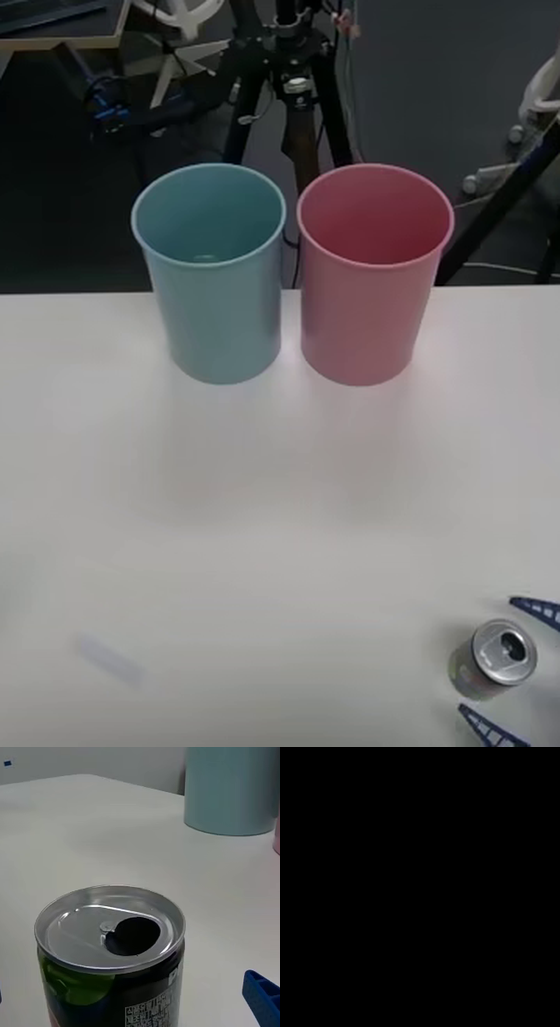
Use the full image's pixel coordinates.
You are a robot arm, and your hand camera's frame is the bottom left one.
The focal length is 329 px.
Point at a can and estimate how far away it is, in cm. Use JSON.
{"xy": [111, 1014], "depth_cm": 10.0}
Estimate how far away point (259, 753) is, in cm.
43.9
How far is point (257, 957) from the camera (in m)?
0.250
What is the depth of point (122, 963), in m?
0.095
